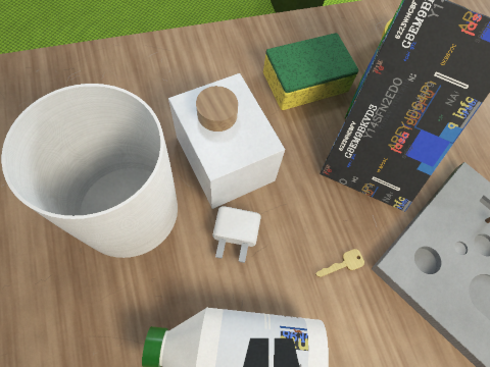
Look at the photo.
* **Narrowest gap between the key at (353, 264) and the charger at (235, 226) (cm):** 6.5
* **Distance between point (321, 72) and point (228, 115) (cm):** 14.7
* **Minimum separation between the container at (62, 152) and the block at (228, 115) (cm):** 2.4
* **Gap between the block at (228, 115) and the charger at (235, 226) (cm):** 0.7
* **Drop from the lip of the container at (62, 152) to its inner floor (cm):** 13.2
